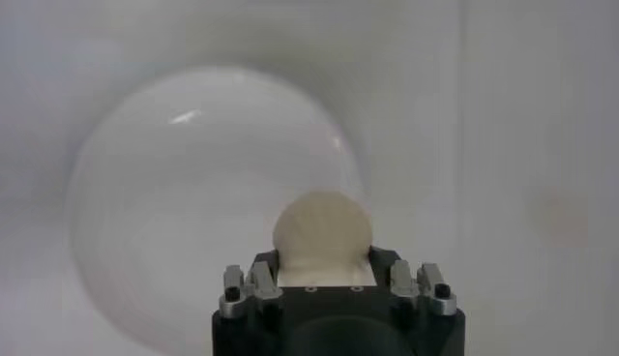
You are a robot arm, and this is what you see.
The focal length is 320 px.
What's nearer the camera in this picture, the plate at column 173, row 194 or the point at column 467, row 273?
It's the plate at column 173, row 194.

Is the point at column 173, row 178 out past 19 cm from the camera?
yes

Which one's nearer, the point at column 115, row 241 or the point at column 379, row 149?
The point at column 115, row 241, by the look of it.

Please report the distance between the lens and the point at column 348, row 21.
It's roughly 41.1 cm from the lens.

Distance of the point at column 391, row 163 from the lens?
Close to 44.1 cm.

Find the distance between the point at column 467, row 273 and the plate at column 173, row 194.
They're about 43.7 cm apart.

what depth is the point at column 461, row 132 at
That's 48.0 cm.

